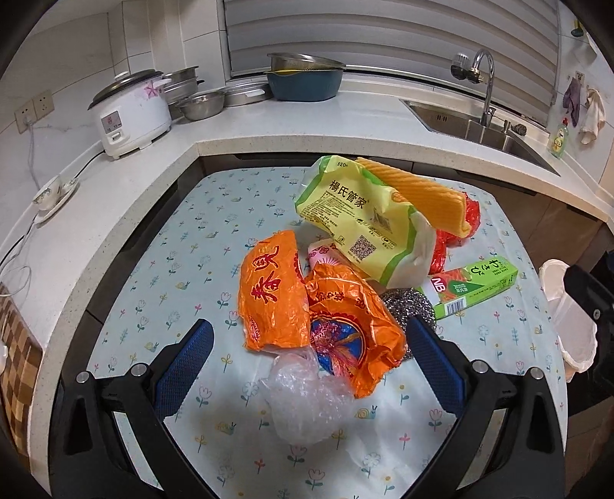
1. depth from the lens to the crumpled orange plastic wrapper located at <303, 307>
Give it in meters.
Maybe 0.201 meters.
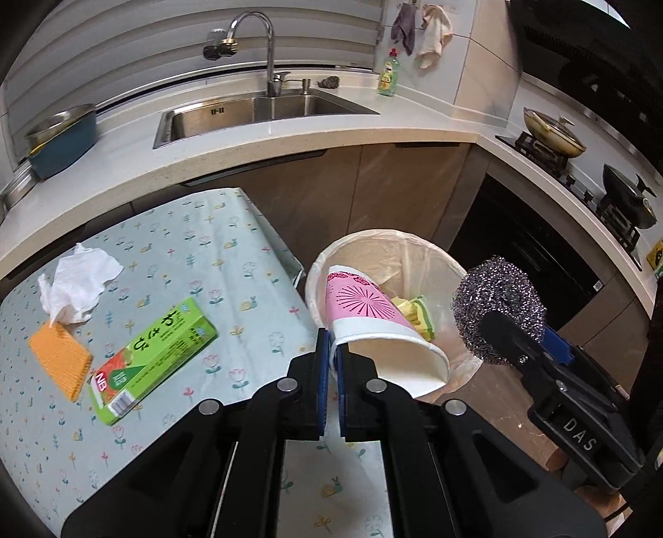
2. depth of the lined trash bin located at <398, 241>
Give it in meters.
Maybe 0.389 meters.
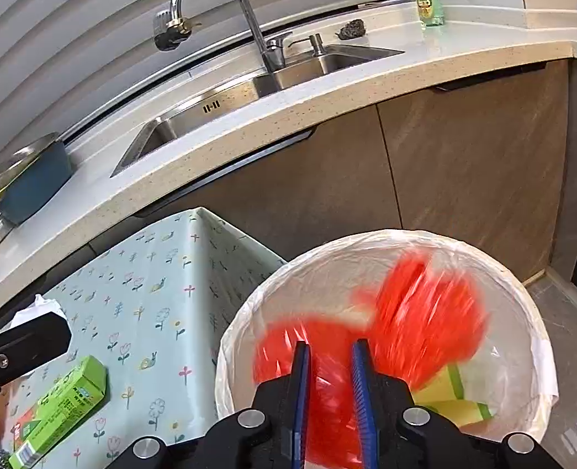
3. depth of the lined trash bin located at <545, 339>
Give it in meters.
Maybe 0.173 meters.
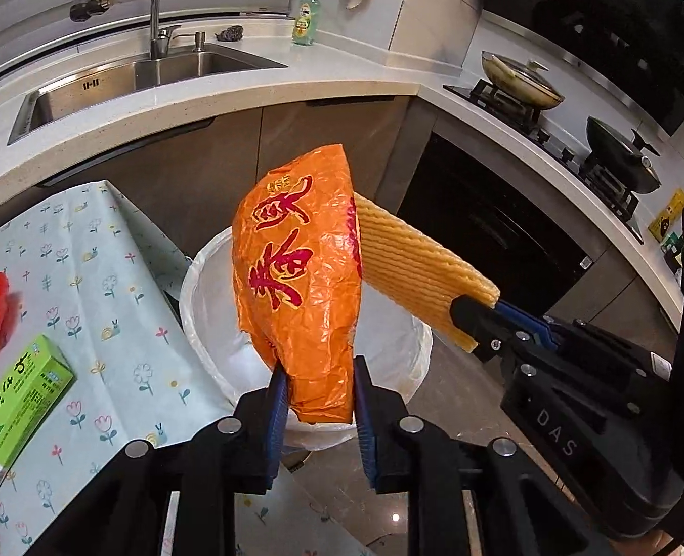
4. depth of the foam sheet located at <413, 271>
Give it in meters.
Maybe 0.178 meters.
